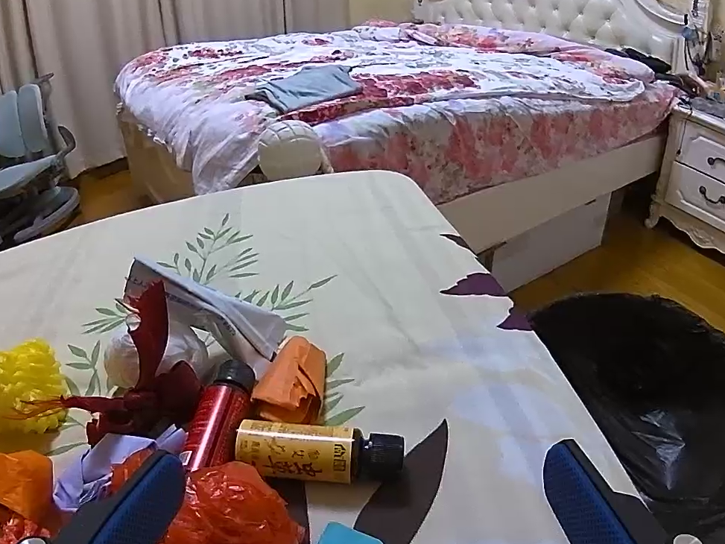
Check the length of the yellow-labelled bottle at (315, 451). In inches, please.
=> ~2.7 inches
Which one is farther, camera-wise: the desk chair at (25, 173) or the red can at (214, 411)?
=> the desk chair
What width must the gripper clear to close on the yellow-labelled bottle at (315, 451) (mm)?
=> ~23 millimetres
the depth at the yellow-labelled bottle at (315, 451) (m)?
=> ~0.176 metres
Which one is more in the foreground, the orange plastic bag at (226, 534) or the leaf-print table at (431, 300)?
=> the orange plastic bag
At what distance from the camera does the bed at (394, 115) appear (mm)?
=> ~736 millimetres
